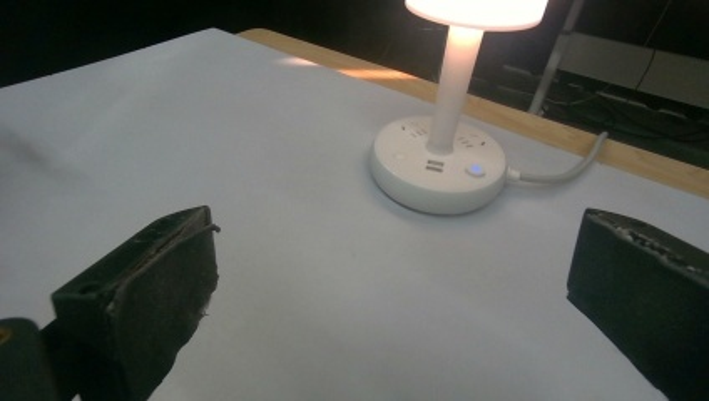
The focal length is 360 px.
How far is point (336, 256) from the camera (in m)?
0.264
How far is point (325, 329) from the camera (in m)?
0.221
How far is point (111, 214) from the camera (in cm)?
28.5
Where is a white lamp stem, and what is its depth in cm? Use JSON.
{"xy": [464, 40], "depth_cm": 24.8}
